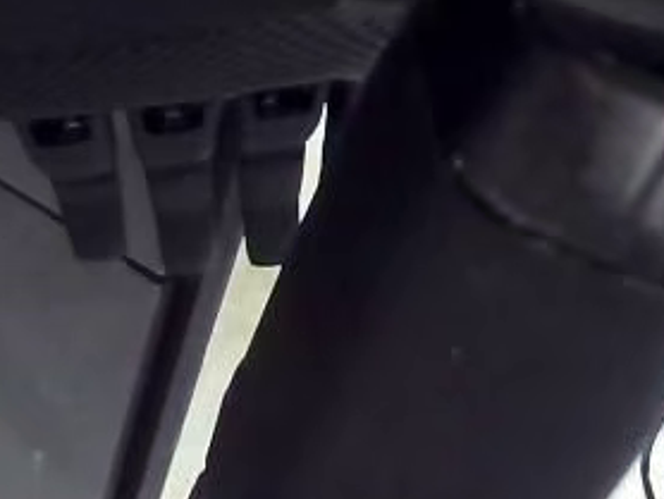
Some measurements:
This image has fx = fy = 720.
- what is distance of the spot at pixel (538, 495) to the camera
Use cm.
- 5.9 cm
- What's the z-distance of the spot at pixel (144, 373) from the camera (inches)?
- 16.5 in
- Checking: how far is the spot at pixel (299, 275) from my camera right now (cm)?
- 5.9 cm
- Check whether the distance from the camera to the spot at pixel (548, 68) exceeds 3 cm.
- Yep
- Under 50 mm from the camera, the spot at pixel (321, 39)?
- Nope
